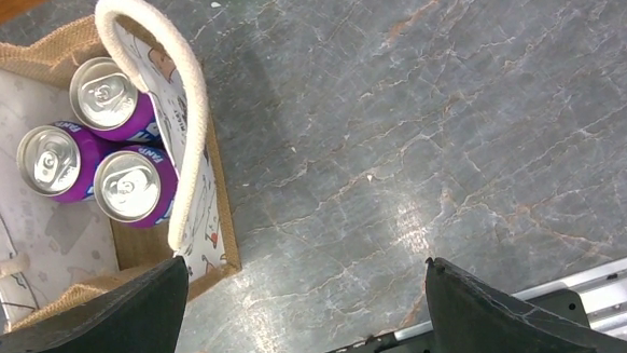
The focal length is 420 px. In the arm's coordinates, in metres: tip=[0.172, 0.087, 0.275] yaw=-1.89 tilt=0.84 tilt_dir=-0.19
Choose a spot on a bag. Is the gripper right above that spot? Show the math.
Bag: at (53, 256)
Going straight down, the gripper lands at: (345, 225)
Offset right in the picture ≈ -0.242 m
Offset up in the picture ≈ -0.021 m
Picture right, in the arm's axes = (cos(yaw), sin(yaw)) = (cos(-1.89), sin(-1.89)) = (-0.314, -0.949)
Picture up, in the arm's axes = (-sin(yaw), cos(yaw)) = (0.949, -0.314)
Move = offset right · picture right + offset up · picture up = -0.242 · (-0.314, -0.949) + (-0.021) · (0.949, -0.314) = (0.056, 0.236) m
Goal = tip + move = (0.172, 0.087) + (0.056, 0.236) = (0.228, 0.323) m
Distance to move = √(0.056² + 0.236²) = 0.243 m
Lined up (within 0.02 m)? 0.243 ≥ 0.02, so no
